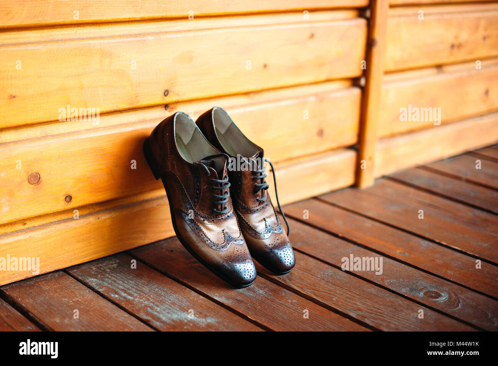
The actual length of the pair of brown leather shoes is close to 0.29 m.
From the lens, the pair of brown leather shoes is about 1.22 m away.
From the image, the width of the pair of brown leather shoes is estimated at 0.17 m.
Relative to the camera, the shoe sole at (180,239) sits at a depth of 1.23 m.
